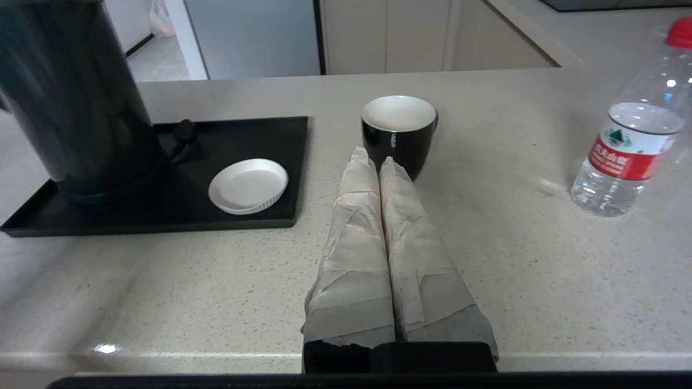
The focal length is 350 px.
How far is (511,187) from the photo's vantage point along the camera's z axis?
17.32 inches

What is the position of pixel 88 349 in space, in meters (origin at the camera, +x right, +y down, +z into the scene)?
(-0.225, 0.133, 0.298)

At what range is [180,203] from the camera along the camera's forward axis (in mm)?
426

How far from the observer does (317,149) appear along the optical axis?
509 mm

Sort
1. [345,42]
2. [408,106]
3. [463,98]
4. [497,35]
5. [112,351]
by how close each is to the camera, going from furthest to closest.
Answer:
[345,42] > [497,35] > [463,98] > [408,106] > [112,351]

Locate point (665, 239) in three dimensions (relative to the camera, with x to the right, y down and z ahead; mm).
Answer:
(342, 47, 375)

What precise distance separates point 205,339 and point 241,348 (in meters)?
0.035

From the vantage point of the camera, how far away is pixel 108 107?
400 millimetres

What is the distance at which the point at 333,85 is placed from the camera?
64.9cm

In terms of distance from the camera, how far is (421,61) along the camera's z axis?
5.602ft

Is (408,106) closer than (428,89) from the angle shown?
Yes

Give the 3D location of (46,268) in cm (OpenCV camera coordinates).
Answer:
(-31.1, 7.4, 35.4)

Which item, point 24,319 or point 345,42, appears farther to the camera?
point 345,42

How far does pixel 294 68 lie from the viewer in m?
1.675

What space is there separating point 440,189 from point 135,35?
4.221m

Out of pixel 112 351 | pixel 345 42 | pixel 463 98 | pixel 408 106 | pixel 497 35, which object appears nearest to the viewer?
pixel 112 351

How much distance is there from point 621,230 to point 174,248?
0.490 meters

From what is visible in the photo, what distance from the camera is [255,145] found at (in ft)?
1.699

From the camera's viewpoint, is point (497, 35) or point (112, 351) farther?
point (497, 35)

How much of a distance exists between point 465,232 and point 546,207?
112mm

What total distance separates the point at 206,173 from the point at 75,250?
0.553 ft

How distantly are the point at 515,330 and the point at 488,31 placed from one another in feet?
4.012

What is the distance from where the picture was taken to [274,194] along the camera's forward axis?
416mm
